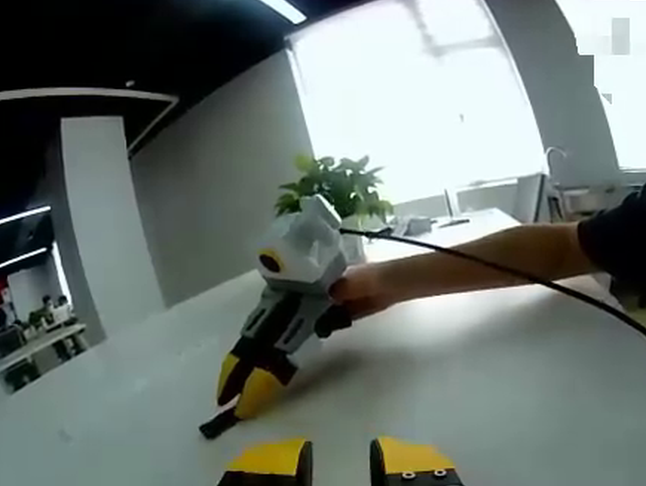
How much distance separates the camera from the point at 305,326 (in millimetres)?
265

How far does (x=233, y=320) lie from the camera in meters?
0.56

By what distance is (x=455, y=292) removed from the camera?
1.015 ft

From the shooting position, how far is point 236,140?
2962mm

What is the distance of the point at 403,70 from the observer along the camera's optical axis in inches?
90.43

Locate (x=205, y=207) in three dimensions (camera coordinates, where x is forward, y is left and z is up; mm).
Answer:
(3215, 1258, 413)

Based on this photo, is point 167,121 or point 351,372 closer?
point 351,372

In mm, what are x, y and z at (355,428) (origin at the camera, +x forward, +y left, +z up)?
(182, -22, -123)

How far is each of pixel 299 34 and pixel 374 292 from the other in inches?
122.71

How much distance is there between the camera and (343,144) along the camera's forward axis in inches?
104.06

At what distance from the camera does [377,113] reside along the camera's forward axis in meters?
2.47

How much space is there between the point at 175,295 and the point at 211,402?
3823mm

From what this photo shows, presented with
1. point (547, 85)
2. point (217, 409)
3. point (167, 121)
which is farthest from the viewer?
point (167, 121)

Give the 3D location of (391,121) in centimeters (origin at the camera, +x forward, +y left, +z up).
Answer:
(243.9, -55.5, 103.0)

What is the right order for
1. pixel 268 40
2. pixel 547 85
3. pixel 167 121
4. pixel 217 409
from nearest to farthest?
pixel 217 409, pixel 547 85, pixel 268 40, pixel 167 121

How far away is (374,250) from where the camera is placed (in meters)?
1.02

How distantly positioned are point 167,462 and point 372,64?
2.86m

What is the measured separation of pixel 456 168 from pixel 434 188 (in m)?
0.25

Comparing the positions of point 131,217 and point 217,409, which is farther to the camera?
point 131,217

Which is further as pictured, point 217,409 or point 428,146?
point 428,146

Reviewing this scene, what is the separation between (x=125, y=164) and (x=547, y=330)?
3693mm

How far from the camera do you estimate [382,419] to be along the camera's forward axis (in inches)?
7.28

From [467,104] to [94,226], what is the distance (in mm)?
3474
